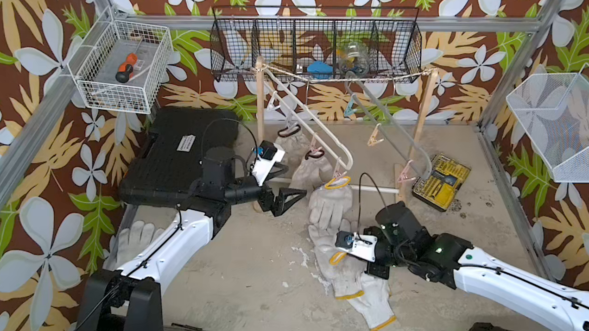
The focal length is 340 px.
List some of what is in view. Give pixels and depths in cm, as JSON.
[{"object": "white mesh basket", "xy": [565, 116], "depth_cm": 88.7}, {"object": "orange black screwdriver", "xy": [126, 70], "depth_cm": 81.2}, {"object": "white wire basket", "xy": [122, 64], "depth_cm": 81.7}, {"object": "black plastic tool case", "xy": [174, 152], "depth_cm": 105.5}]
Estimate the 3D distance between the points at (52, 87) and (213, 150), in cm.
38.3
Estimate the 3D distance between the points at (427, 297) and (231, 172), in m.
0.58
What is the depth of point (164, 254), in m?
0.50
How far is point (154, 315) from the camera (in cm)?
43.7
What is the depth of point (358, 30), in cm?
95.1
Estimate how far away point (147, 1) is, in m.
0.92
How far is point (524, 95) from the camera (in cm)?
106.1
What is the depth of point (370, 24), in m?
0.94
